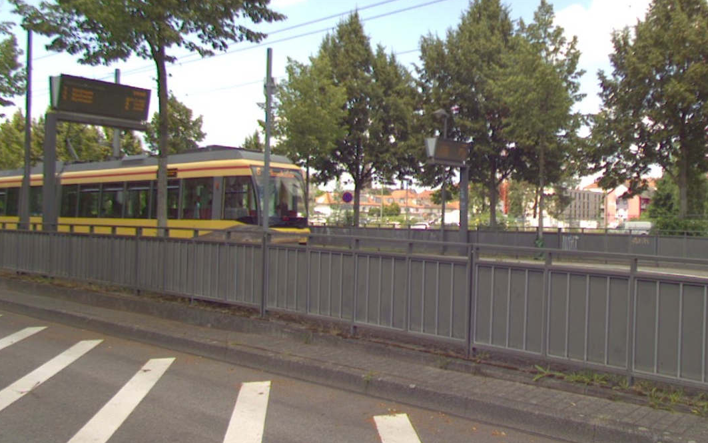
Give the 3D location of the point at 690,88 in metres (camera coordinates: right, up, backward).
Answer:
(13.09, 5.01, -24.40)

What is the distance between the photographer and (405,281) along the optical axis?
6128 mm

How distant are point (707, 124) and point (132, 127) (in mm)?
24695

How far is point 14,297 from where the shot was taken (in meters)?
11.7

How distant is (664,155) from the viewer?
28197mm

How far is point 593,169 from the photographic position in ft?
94.7

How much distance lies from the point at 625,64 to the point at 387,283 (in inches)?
890

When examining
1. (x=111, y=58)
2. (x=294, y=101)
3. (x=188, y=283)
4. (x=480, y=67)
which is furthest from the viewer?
(x=480, y=67)

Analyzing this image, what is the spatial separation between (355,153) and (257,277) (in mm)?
34240

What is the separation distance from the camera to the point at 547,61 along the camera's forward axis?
17.5 m

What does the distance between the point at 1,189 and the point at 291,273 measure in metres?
29.0

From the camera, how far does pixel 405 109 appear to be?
34.1 m

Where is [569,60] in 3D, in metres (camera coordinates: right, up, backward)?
(5.97, 4.32, -17.72)

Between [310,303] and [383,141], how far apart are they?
101 ft

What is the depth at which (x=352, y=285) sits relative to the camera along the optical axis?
6.62 meters

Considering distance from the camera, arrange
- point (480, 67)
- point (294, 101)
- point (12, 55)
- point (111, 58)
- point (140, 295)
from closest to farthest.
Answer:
point (140, 295), point (111, 58), point (12, 55), point (294, 101), point (480, 67)

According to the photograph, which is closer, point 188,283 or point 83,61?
point 188,283

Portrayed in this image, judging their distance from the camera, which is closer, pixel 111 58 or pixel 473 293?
pixel 473 293

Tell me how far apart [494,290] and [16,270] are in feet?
33.2

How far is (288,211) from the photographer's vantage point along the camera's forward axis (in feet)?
68.0

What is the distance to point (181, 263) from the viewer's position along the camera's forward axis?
8874mm

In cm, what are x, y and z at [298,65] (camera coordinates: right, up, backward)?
(-198, 559, -2472)

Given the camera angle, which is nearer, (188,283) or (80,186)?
(188,283)
